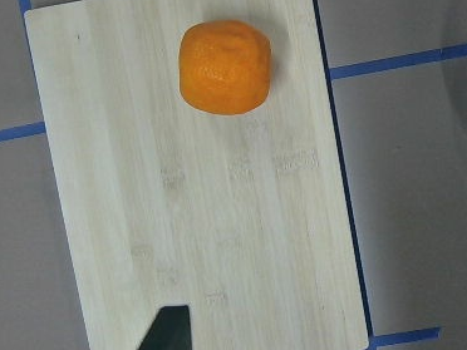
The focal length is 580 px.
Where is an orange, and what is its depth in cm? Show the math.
Position in the image: (225, 68)
Opposite edges: (225, 19), (225, 114)
Apparent span = 114 - 19 = 95 px
Actual span ≈ 7.2 cm
Distance = focal length × actual span / apparent span = 580 × 7.2 / 95 = 44.0 cm
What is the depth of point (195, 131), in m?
0.491
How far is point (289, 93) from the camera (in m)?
0.486
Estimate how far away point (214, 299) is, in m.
0.502
